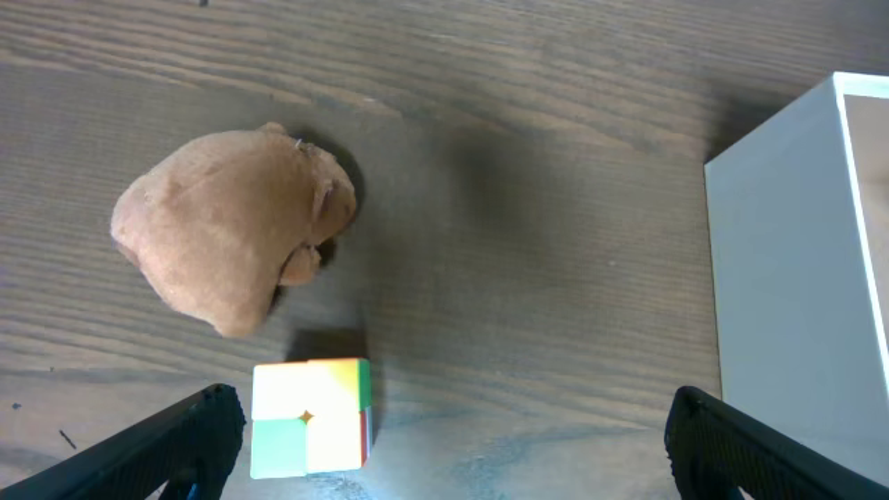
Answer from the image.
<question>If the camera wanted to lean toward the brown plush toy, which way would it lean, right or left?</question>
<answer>left</answer>
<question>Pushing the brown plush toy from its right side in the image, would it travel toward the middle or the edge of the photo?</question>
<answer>the edge</answer>
